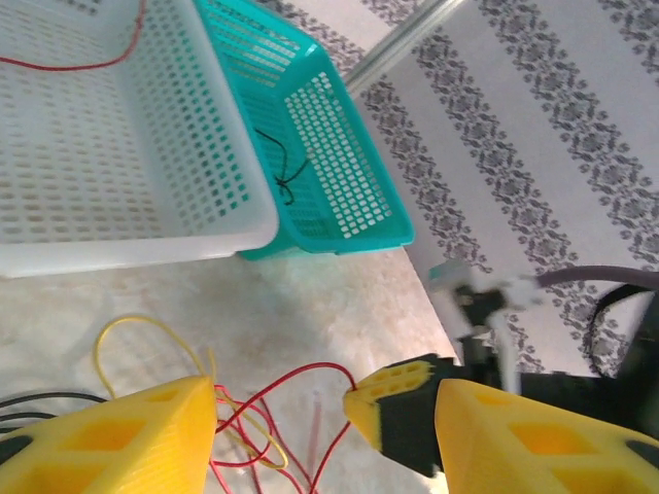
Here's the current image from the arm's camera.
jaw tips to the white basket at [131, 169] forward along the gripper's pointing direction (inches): 12.1
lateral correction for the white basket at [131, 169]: left
